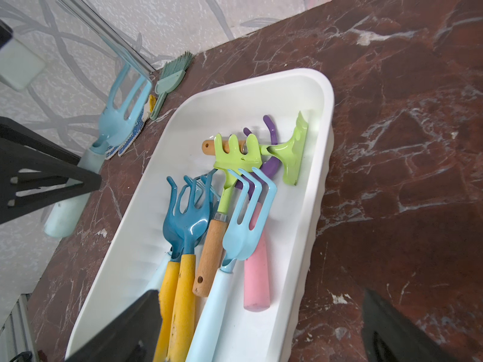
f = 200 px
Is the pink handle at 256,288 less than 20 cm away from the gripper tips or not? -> yes
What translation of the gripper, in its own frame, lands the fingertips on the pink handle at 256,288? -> 0.3 cm left, then 8.2 cm down, then 6.8 cm forward
